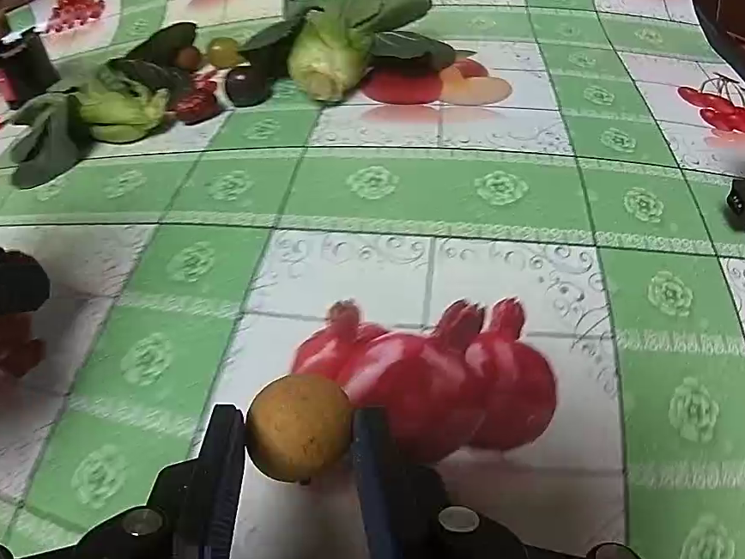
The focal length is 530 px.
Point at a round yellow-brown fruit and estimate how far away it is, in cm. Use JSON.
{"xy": [302, 413], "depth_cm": 11.5}
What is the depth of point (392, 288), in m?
0.19
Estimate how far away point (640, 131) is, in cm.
22.9
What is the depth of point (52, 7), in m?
0.50
